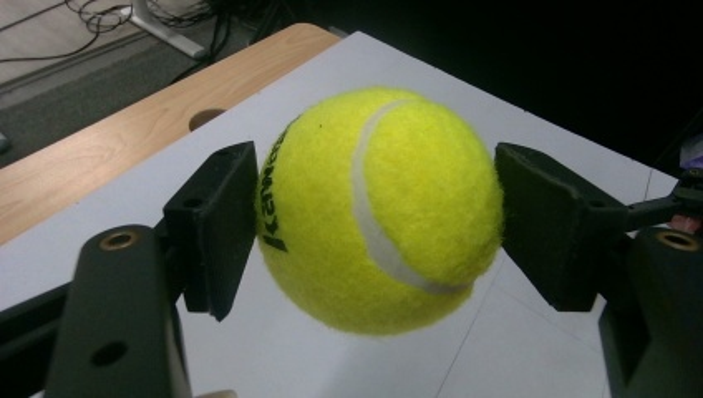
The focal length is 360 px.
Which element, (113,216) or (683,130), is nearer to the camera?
(113,216)

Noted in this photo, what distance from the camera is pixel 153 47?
5.336ft

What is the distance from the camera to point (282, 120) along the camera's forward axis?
376 millimetres

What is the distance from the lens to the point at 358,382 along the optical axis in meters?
0.228

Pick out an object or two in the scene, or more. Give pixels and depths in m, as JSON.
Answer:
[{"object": "yellow tennis ball", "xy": [382, 213], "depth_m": 0.082}]

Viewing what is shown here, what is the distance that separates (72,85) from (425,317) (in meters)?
1.777

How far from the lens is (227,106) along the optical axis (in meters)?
0.413

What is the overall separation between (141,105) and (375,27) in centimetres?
105.9

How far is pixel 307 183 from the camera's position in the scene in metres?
0.087

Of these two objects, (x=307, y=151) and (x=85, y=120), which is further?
(x=85, y=120)

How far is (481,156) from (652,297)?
0.159 feet

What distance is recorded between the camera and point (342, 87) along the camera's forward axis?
0.427 meters

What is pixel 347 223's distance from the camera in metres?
0.083

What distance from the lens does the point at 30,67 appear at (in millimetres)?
1437

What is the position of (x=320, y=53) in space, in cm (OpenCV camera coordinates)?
(-3.9, -18.9, 46.7)

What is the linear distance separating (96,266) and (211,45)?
73.25 inches

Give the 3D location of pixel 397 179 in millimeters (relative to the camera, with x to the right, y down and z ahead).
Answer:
(11, -4, 83)

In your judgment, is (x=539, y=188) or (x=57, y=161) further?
(x=57, y=161)
